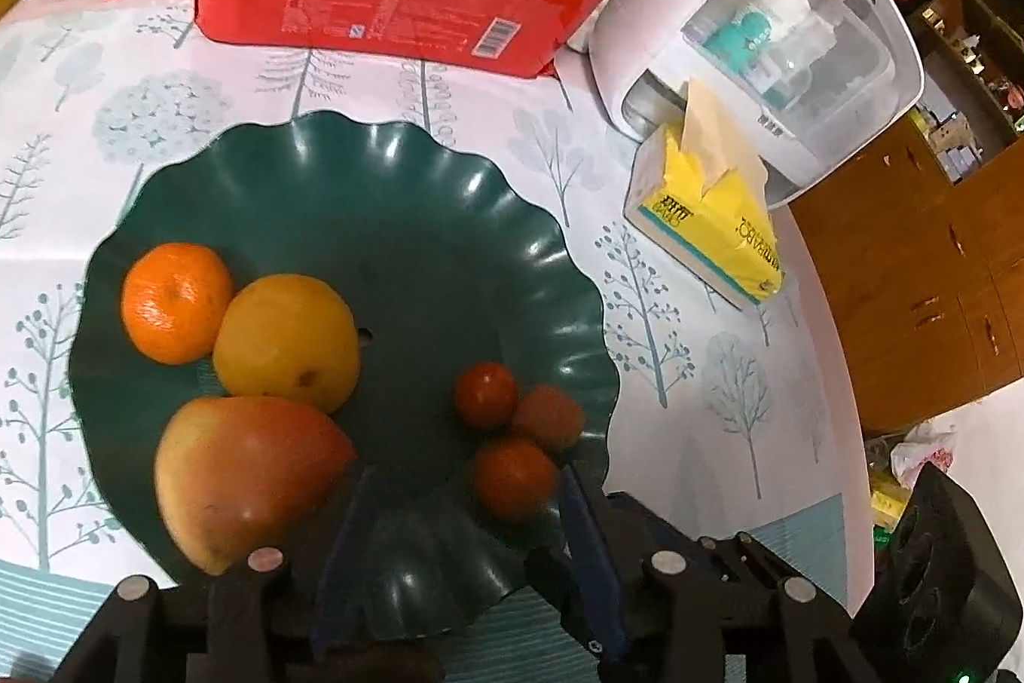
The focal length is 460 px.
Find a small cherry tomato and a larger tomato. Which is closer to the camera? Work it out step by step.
Small cherry tomato: at (485, 393), depth ≈ 18.5 cm
Larger tomato: at (513, 476), depth ≈ 16.0 cm
Depths: 16.0 < 18.5
Closer to the camera: larger tomato
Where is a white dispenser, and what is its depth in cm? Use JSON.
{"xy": [765, 34], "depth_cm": 27.9}
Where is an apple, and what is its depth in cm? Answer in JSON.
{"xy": [242, 475], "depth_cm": 10.6}
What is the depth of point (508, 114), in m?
0.305
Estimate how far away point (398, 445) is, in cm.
18.8
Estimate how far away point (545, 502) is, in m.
0.161
